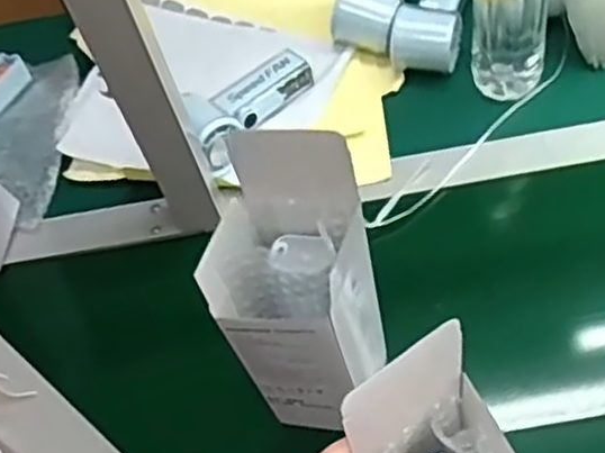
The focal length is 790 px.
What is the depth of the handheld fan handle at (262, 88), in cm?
73.4
